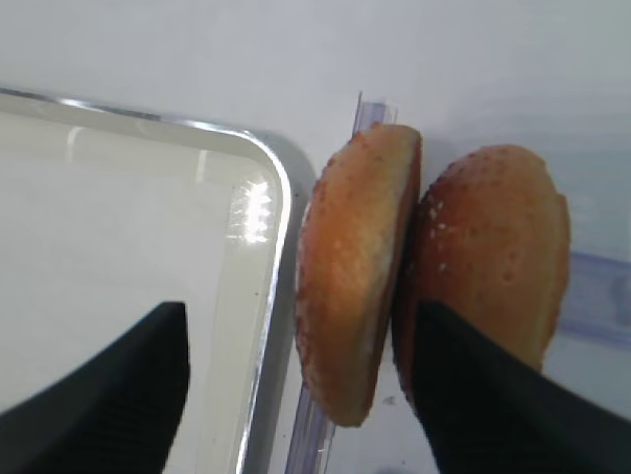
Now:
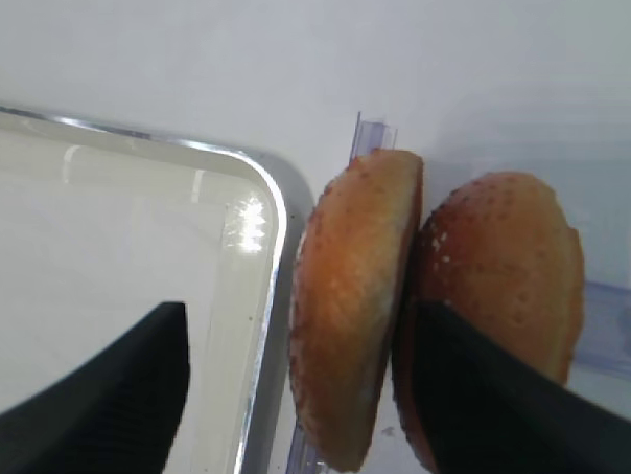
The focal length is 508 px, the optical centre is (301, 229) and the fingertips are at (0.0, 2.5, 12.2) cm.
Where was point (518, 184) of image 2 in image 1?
[510, 155]
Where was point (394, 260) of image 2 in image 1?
[392, 221]
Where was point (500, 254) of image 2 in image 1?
[492, 218]
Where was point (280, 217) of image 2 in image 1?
[285, 195]
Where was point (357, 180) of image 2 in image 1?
[359, 151]
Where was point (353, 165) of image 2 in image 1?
[355, 139]
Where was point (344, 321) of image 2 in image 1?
[346, 279]
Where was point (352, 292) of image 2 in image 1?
[353, 252]
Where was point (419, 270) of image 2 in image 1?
[417, 237]
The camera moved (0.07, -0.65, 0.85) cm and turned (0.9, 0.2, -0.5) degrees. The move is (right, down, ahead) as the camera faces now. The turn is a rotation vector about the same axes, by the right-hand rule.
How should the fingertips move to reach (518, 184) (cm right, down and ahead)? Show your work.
Same point in image 1: (510, 155)
Lens distortion: small
Corrected for the turn = (510, 155) rotated by (-0.9, -0.2, 0.5) degrees = (508, 165)
Parallax in y = 165 - 184 = -19 px
Pixels from centre = 165 - 229 = -64 px
Depth = (focal length · move down - pixels from centre · move ahead) / parallax = (508 · (-0.65) - (-64) · 0.85) / (-19) = (-330.2 - (-54.4)) / (-19) = -275.8 / (-19) = 14.5 cm
Right of the camera = (x - centre x) · depth / focal length = (518 - 301) · 14.5 / 508 = 6.2 cm
Down from the camera = (y - centre y) · depth / focal length = (184 - 229) · 14.5 / 508 = -1.3 cm
From the fingertips = (right, down, depth) - fingertips = (6.2, -1.3, 14.5) - (0.0, 2.5, 12.2) = (6.2, -3.8, 2.3) cm
Between the fingers? no
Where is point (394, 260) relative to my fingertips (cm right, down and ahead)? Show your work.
Same point in image 1: (392, 221)
Lens distortion: small
Corrected for the turn = (392, 221) rotated by (-0.9, -0.2, 0.5) degrees = (390, 230)
Parallax in y = 230 - 260 = -30 px
Pixels from centre = 230 - 229 = 1 px
Depth = (focal length · move down - pixels from centre · move ahead) / parallax = (508 · (-0.65) - 1 · 0.85) / (-30) = (-330.2 - 0.85) / (-30) = -331.05 / (-30) = 11.0 cm
Right of the camera = (x - centre x) · depth / focal length = (394 - 301) · 11.0 / 508 = 2.0 cm
Down from the camera = (y - centre y) · depth / focal length = (260 - 229) · 11.0 / 508 = 0.7 cm
From the fingertips = (right, down, depth) - fingertips = (2.0, 0.7, 11.0) - (0.0, 2.5, 12.2) = (2.0, -1.8, -1.2) cm
Between the fingers? no
